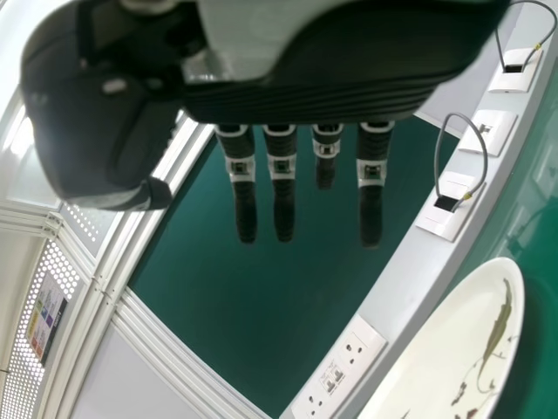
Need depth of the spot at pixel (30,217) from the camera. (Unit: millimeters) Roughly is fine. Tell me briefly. That's 878 mm.
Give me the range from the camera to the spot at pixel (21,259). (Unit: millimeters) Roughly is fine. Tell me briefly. I'd say 915 mm.
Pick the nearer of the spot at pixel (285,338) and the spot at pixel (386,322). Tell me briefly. The spot at pixel (386,322), I think.
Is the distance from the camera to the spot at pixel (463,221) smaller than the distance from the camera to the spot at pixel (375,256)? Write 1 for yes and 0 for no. 1
